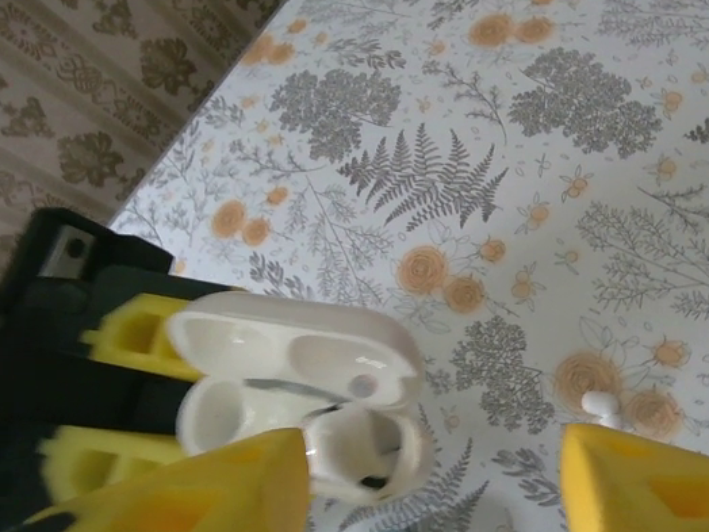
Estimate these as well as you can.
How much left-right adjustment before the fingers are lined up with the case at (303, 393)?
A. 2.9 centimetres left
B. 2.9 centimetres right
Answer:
A. 2.9 centimetres left
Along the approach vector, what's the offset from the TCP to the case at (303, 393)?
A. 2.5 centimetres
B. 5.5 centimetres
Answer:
A. 2.5 centimetres
